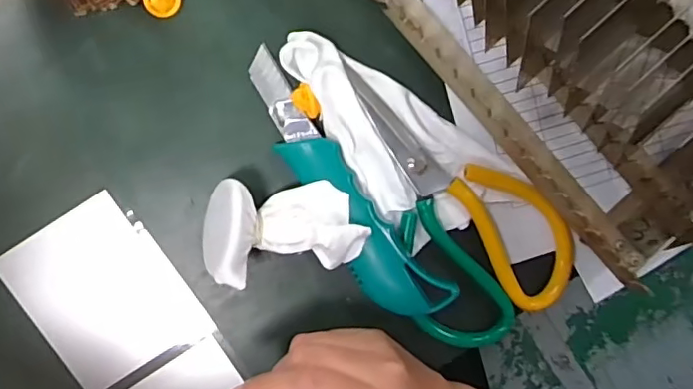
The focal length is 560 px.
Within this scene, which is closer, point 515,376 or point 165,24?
point 165,24

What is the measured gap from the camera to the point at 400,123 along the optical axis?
0.33 meters

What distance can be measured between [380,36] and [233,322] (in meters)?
0.20

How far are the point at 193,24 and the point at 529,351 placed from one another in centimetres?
101.7

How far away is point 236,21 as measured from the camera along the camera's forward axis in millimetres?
322

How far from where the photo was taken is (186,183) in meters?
0.33

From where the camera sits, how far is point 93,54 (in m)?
0.32

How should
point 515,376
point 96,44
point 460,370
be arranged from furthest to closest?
point 515,376
point 460,370
point 96,44

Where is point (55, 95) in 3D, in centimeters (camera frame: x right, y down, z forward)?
(-16.7, -5.7, 31.9)

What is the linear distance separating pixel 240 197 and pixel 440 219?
12.4cm

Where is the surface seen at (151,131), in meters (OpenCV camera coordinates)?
(-0.115, -0.037, 0.329)

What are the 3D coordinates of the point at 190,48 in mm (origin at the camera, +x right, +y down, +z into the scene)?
(-91, -85, 323)

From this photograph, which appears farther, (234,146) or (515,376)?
(515,376)

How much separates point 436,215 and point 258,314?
12.5 cm

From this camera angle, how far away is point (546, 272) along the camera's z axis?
0.35m

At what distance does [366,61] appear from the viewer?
32.8 cm

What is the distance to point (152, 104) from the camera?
327 millimetres

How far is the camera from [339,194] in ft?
1.03

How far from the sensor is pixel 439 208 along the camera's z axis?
33.8 centimetres

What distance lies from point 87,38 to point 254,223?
0.14m

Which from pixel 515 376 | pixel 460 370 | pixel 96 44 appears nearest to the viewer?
pixel 96 44

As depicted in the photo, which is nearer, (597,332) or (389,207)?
(389,207)
